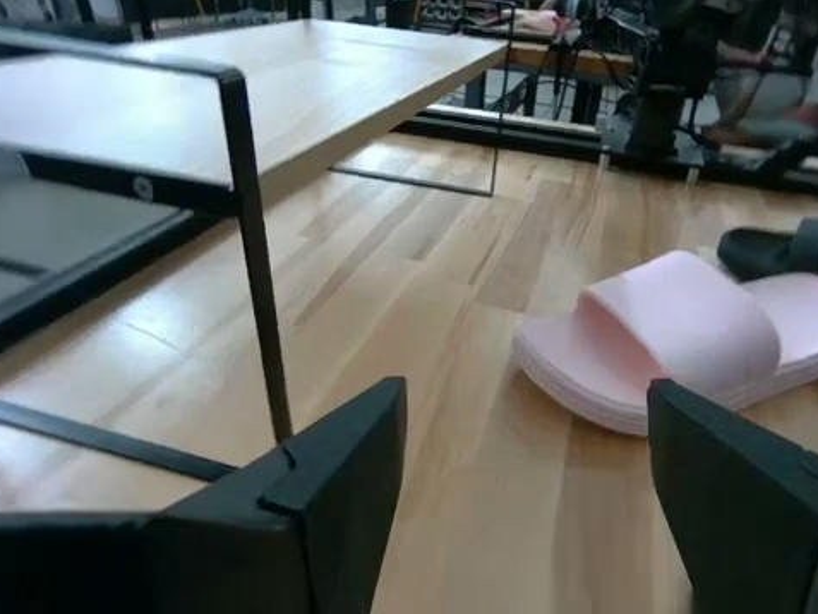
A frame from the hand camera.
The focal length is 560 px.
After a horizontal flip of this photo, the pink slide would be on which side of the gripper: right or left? Left
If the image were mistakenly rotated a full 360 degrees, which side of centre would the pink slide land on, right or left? Right
